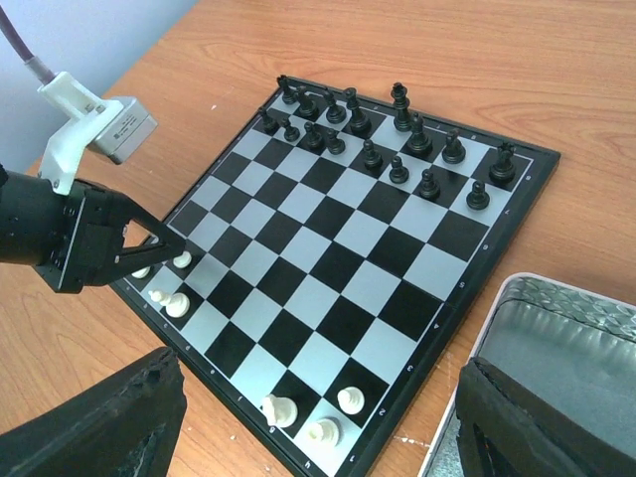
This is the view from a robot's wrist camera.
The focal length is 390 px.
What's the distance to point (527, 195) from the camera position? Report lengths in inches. Roughly 10.8 in from the viewpoint.
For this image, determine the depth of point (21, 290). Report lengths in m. About 0.421 m.
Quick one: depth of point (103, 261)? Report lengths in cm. Maybe 25.3 cm.
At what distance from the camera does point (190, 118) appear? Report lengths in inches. 18.7 in.
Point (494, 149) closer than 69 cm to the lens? yep
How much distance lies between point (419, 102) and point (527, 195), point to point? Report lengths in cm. It's about 14.4 cm.
